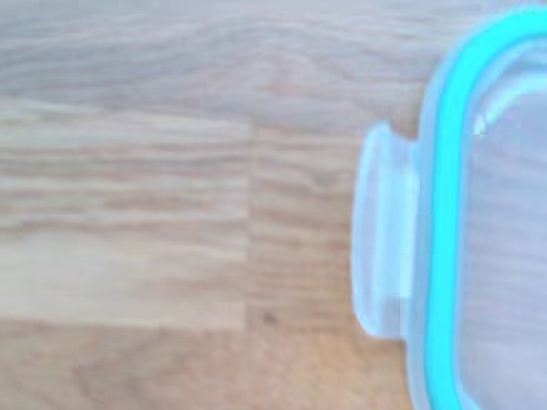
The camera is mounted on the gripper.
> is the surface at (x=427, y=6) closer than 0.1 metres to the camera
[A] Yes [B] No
[B] No
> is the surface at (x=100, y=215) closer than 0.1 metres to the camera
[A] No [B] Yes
[A] No
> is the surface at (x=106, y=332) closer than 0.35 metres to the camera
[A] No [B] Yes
[B] Yes
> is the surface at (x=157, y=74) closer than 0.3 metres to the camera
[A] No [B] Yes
[B] Yes
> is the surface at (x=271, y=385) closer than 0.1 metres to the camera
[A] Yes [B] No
[B] No
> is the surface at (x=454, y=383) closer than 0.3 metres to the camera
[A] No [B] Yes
[B] Yes
